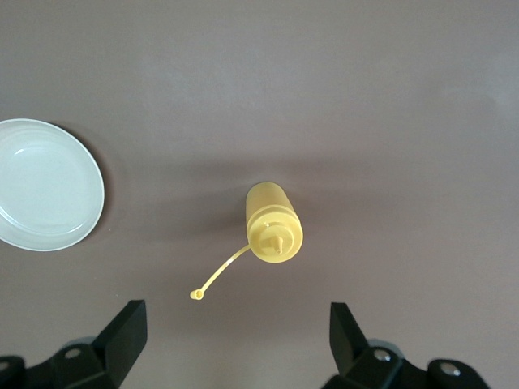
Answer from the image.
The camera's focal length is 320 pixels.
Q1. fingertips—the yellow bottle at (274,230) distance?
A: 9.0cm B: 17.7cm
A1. B

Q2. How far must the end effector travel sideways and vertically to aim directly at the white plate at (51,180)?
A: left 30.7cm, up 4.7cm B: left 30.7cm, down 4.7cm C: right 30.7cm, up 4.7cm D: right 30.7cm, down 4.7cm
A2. A

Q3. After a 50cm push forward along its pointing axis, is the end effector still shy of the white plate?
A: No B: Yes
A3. A

